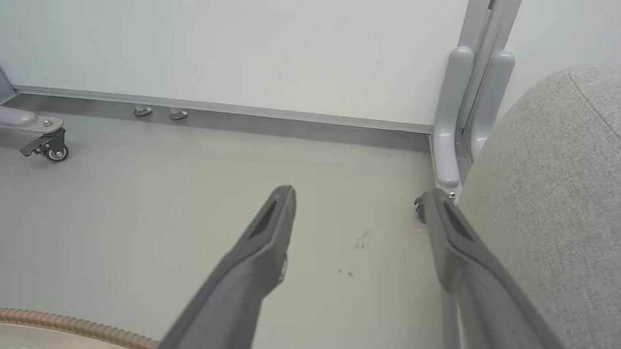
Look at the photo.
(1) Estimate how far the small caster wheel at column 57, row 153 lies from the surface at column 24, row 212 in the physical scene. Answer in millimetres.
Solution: approximately 133 mm
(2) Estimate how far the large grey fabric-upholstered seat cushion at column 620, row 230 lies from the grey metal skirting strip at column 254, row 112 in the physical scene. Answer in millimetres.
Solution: approximately 616 mm
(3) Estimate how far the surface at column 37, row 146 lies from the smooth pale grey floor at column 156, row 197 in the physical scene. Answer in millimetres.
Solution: approximately 256 mm
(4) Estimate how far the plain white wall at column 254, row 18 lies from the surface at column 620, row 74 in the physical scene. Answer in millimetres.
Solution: approximately 505 mm
